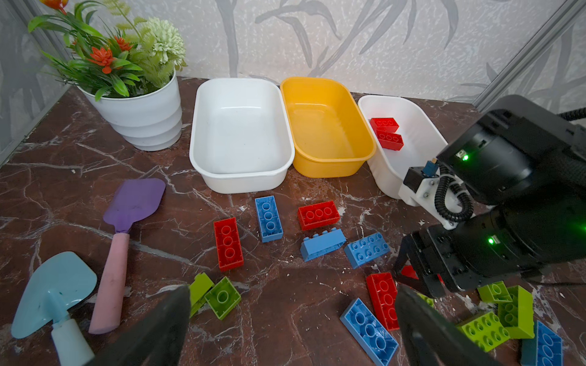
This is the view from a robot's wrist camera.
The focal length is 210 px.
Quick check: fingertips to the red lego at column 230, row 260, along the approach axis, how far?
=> That'd be 5.8 inches.
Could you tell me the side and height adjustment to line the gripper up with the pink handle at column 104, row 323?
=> The offset is 7.8 inches left and 5.4 inches down.
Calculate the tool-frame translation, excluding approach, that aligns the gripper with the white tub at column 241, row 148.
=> To line the gripper up with the white tub at column 241, row 148 in its own frame, it should move 3.8 inches left and 1.6 inches down.
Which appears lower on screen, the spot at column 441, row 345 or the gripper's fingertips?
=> In the photo, the spot at column 441, row 345 appears lower than the gripper's fingertips.
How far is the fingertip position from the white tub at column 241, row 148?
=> Estimated at 14.0 inches.
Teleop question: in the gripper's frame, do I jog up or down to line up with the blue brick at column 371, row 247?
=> In the gripper frame, the vertical direction toward the blue brick at column 371, row 247 is down.
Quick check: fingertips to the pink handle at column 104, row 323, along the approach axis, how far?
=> About 2.9 inches, forward only.
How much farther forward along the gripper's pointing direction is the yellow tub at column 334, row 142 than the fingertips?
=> Approx. 15.4 inches.
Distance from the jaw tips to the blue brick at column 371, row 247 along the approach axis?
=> About 7.2 inches.
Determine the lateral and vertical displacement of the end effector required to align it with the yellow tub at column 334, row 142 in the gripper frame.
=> The in-plane displacement from the gripper axis to the yellow tub at column 334, row 142 amounts to 4.0 inches right and 1.9 inches down.
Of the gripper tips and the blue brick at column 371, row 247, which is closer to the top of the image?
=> The blue brick at column 371, row 247 is nearer the top of the image than the gripper tips.
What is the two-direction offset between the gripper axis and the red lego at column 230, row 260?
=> In the gripper frame, pointing the fingers straight at the red lego at column 230, row 260 calls for a shift of 3.2 inches left and 5.1 inches down.
